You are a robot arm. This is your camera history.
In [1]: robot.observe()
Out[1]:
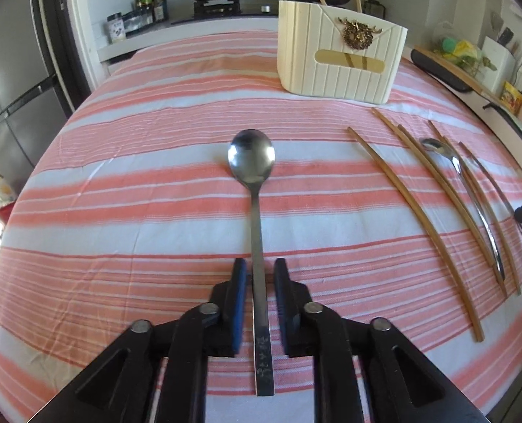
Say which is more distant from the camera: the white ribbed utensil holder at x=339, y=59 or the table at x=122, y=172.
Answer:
The white ribbed utensil holder.
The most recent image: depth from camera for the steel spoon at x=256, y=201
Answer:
152 mm.
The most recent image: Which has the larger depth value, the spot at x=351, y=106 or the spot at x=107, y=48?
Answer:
The spot at x=107, y=48.
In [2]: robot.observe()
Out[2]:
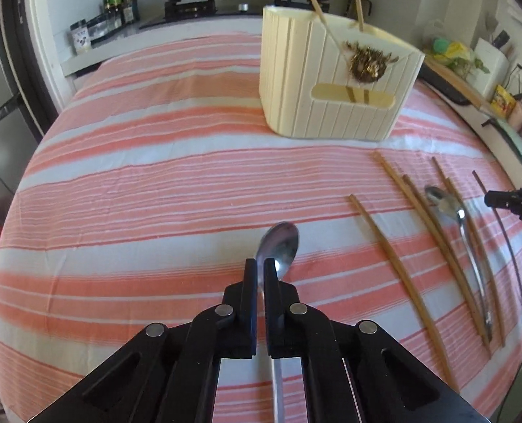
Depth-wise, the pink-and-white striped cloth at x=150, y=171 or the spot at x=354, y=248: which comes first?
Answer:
The spot at x=354, y=248.
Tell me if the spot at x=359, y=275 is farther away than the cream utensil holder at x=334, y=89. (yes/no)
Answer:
No.
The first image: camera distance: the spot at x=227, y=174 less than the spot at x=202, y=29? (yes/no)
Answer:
Yes.
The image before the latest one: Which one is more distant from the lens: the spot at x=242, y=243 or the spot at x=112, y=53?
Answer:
The spot at x=112, y=53.
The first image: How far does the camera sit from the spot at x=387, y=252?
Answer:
130 mm.
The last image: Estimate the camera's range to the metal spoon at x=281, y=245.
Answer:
138 mm.
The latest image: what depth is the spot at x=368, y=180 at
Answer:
195 mm.
